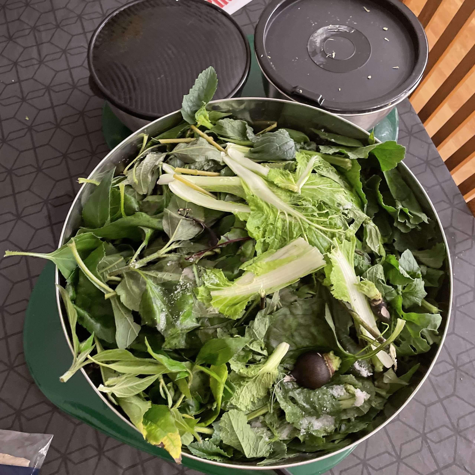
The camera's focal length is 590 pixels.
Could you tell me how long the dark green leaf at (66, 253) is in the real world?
Approximately 8.4 cm.
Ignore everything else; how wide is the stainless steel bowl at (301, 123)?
Somewhere near 36.6 cm.
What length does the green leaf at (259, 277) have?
Maybe 11.1 cm.
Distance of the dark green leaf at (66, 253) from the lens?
Looks like 51.5 cm.
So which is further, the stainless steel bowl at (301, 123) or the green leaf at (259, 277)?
The stainless steel bowl lies farther out.
